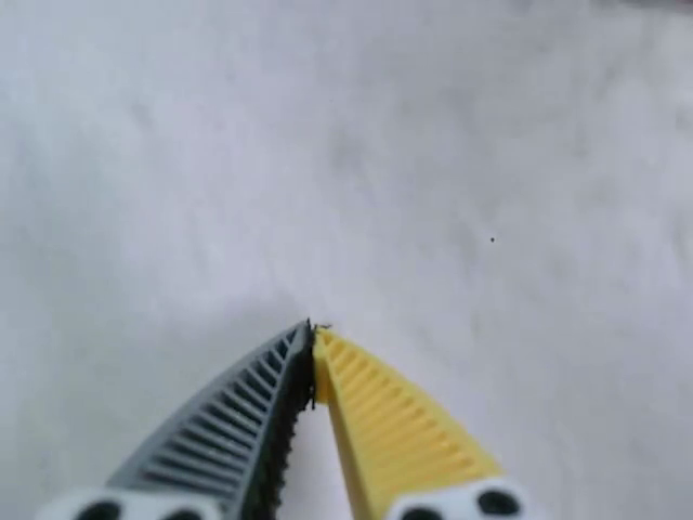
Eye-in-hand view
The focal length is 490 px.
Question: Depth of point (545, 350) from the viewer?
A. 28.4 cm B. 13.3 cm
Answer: B

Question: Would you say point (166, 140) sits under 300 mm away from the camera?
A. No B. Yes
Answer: B

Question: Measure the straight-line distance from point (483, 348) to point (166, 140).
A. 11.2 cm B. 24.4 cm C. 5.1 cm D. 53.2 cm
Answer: A

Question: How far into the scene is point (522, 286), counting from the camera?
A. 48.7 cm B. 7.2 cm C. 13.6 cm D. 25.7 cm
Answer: C

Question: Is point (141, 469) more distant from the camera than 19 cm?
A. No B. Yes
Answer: A

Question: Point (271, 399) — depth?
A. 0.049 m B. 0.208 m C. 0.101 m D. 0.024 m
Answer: C

